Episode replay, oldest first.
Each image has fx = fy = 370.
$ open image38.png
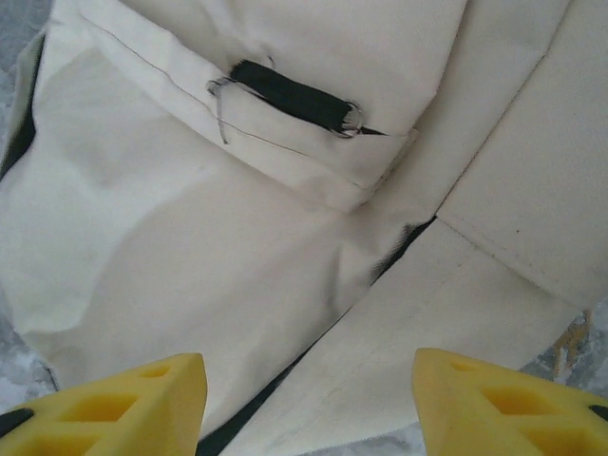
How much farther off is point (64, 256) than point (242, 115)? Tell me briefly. Depth difference is 7.6 cm.
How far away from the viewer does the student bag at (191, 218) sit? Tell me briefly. 18.4 cm or so.
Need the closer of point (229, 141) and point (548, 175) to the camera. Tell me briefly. Looks like point (548, 175).
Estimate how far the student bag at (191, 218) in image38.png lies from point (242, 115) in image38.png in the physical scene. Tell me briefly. Around 6.5 cm.
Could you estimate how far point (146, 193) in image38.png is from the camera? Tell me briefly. It's 19.7 cm away.
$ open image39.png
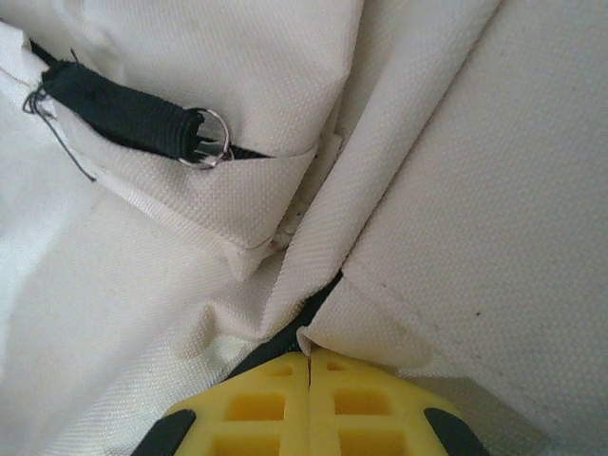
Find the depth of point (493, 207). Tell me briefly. I'd estimate 7.8 cm.
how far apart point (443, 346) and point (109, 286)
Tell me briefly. 12.5 cm or so.
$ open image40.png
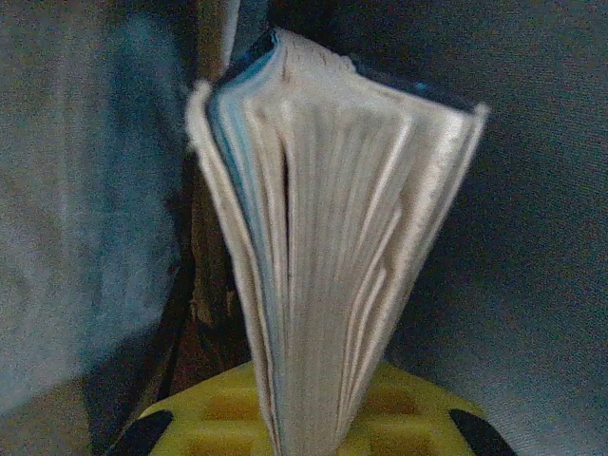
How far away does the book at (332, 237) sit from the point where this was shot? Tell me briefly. Close to 5.4 cm.
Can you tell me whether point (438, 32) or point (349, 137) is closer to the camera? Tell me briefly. Point (349, 137) is nearer.
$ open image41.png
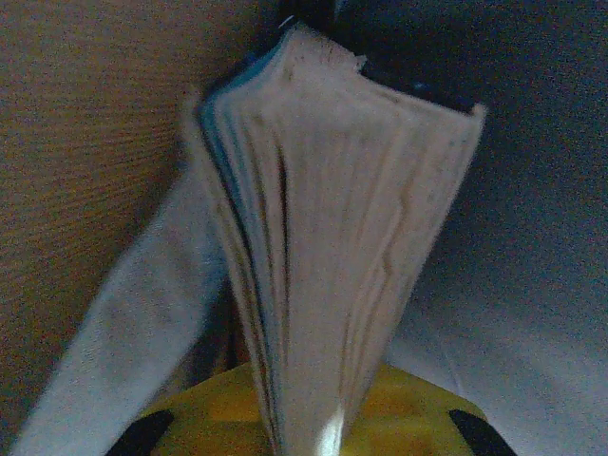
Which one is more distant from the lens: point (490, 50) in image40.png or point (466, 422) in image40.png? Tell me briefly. I think point (490, 50) in image40.png.
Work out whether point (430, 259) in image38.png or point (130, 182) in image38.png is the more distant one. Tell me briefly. It would be point (130, 182) in image38.png.
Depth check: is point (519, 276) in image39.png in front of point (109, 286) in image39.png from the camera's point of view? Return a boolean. true
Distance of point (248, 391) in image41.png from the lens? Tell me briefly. 7.1 cm.
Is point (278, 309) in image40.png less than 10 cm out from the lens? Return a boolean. true
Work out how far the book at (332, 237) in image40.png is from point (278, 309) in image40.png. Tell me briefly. It comes to 1.3 cm.
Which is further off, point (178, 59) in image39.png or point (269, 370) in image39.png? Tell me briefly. Looks like point (178, 59) in image39.png.
